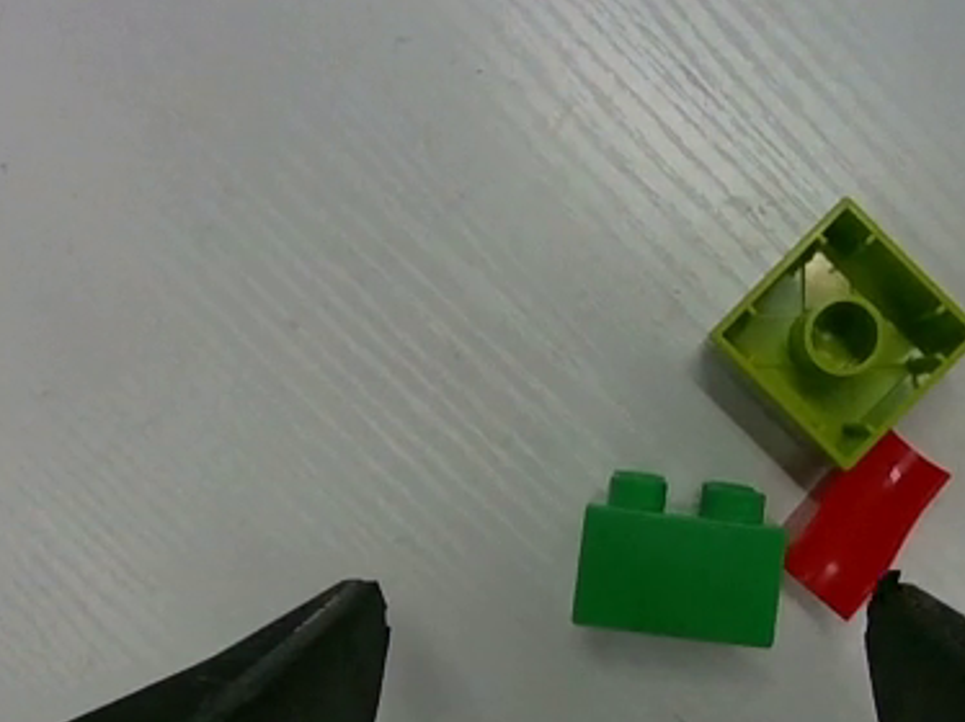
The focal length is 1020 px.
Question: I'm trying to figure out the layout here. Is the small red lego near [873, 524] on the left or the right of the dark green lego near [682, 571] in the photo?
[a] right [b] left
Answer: a

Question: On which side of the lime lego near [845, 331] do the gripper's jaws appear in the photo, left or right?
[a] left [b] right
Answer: a

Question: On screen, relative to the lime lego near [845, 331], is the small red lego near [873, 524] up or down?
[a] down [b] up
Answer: a

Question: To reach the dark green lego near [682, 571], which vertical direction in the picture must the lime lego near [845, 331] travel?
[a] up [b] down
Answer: b

